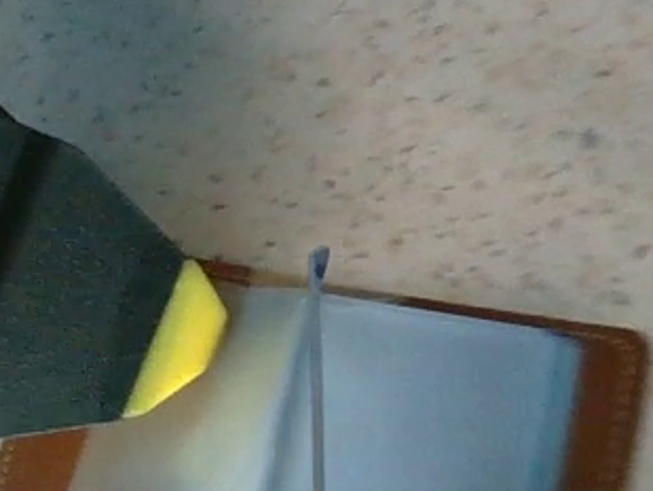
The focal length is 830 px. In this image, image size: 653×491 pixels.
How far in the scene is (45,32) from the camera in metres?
0.24

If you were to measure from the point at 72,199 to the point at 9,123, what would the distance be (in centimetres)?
1.7

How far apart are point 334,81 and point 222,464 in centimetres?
10.2

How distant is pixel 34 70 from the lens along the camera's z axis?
0.782 ft

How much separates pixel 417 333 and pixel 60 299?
8.7 centimetres

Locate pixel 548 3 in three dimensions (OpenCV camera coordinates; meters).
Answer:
(0.054, -0.059, 0.207)

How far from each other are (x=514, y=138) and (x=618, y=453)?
0.08 m

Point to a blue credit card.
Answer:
[320, 413]

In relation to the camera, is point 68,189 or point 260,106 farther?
point 260,106

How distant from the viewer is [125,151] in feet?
0.75

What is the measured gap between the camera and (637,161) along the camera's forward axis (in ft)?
0.65

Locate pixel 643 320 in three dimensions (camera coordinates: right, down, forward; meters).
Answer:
(0.073, 0.017, 0.191)

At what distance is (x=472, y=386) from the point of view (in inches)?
7.77

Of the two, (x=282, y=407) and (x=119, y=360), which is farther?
(x=282, y=407)

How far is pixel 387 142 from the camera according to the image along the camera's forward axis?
211mm

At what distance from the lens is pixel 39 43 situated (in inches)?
9.41

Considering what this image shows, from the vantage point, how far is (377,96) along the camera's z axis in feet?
0.70

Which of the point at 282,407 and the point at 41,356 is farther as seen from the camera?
the point at 282,407
